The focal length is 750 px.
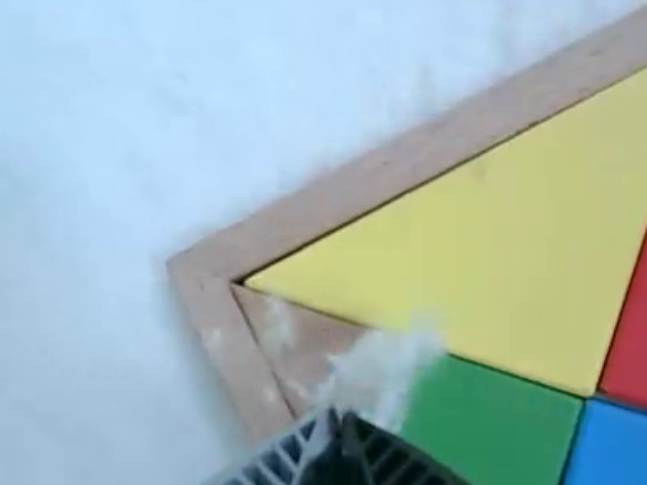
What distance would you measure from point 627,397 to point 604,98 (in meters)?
0.055

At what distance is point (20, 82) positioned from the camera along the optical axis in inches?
6.64

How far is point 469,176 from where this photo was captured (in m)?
0.142

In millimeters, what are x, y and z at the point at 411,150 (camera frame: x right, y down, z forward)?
(17, -18, 145)

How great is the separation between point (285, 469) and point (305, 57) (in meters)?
0.085

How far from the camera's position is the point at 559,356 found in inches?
5.25

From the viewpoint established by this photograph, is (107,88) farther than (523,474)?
Yes

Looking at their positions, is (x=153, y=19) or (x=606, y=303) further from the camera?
(x=153, y=19)

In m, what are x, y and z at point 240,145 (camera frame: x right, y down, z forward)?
(-0.017, -0.020, 0.157)

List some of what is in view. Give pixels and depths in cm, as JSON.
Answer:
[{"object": "green square", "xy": [489, 426], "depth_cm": 13.4}, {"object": "blue triangle", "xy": [639, 467], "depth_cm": 12.8}, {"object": "yellow triangle", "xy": [518, 235], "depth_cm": 13.9}, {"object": "tray", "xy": [449, 146], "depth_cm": 14.3}]

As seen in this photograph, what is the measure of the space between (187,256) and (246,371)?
0.085ft

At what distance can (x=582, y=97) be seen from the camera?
0.459ft

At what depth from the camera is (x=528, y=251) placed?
138mm

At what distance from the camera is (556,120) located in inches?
5.51

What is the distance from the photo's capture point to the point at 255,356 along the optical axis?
0.475 ft

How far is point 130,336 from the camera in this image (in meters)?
0.156

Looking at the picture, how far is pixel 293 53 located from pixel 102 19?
0.042m
